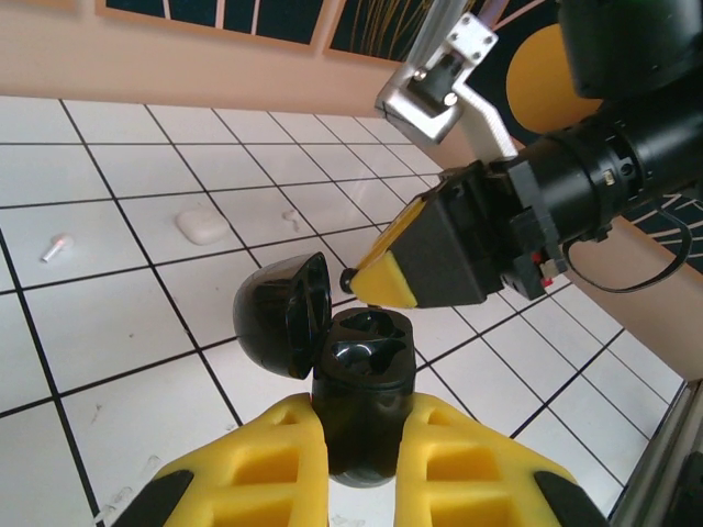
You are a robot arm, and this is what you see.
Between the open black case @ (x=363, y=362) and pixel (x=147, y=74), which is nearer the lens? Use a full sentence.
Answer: Between pixel (x=147, y=74) and the open black case @ (x=363, y=362), the one that comes first in depth is the open black case @ (x=363, y=362).
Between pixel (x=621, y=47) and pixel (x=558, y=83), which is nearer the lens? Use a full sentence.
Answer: Between pixel (x=558, y=83) and pixel (x=621, y=47), the one that comes first in depth is pixel (x=621, y=47).
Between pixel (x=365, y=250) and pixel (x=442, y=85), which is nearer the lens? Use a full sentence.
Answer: Between pixel (x=442, y=85) and pixel (x=365, y=250), the one that comes first in depth is pixel (x=442, y=85).
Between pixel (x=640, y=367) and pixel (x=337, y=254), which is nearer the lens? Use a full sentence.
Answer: Between pixel (x=337, y=254) and pixel (x=640, y=367), the one that comes first in depth is pixel (x=337, y=254).
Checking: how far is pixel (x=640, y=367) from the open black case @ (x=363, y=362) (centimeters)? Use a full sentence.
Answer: The vector from pixel (x=640, y=367) to the open black case @ (x=363, y=362) has a length of 65.1 centimeters.
